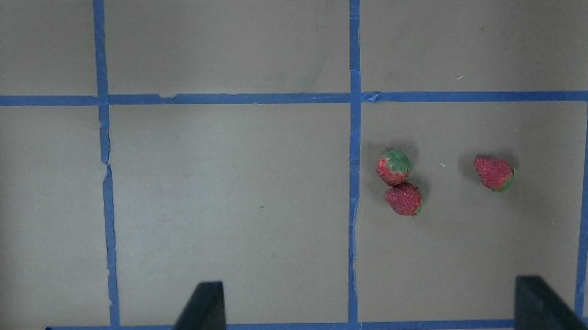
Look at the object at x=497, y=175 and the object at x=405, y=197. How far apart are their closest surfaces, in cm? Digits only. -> 6.0
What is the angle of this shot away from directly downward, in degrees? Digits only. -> 13
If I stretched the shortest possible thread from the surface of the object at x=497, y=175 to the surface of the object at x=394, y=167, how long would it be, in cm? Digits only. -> 6.8
